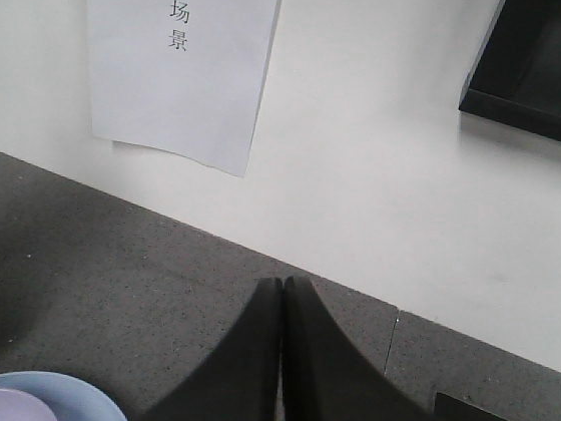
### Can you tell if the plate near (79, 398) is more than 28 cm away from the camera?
yes

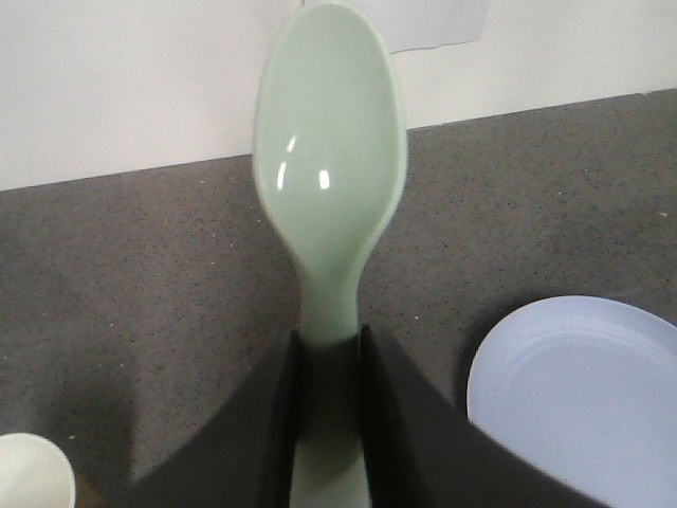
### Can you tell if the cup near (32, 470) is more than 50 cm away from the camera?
no

